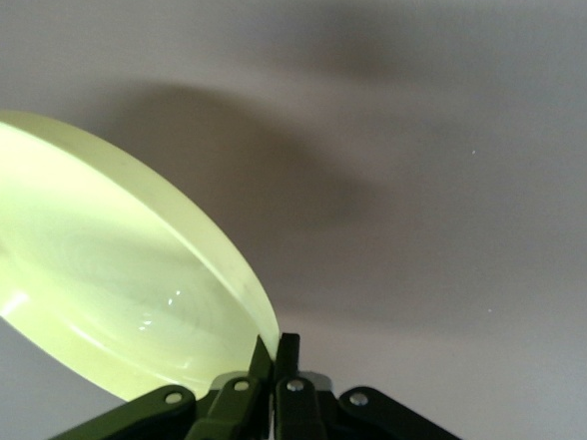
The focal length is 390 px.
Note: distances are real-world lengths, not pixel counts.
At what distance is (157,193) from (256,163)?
141mm

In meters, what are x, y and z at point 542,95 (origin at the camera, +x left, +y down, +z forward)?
(-0.138, -0.069, 0.207)

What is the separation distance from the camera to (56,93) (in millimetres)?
241

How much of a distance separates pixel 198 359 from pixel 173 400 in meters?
0.095

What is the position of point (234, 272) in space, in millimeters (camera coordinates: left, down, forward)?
(19, 17, 122)

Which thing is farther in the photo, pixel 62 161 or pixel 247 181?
pixel 247 181

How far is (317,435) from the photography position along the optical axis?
9.0 cm

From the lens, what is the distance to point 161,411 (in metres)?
0.105

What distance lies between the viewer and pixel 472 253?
26.6cm

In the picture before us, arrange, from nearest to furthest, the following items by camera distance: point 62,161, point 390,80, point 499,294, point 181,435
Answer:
point 181,435, point 62,161, point 390,80, point 499,294

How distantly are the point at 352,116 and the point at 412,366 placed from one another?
8.94 inches

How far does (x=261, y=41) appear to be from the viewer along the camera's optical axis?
21.1 centimetres

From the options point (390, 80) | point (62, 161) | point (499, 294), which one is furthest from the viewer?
point (499, 294)

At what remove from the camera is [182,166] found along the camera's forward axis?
0.257m

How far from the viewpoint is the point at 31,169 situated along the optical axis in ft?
0.468

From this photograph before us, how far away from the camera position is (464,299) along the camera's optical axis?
0.288 meters

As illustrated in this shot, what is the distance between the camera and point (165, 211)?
11.1 centimetres

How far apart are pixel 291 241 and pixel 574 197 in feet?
0.611

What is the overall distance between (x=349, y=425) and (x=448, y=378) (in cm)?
27.4

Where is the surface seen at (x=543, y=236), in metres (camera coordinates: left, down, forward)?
(-0.168, 0.011, 0.253)

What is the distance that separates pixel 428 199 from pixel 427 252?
4.3 cm

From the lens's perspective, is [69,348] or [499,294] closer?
[69,348]

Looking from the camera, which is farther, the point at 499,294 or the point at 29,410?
the point at 29,410
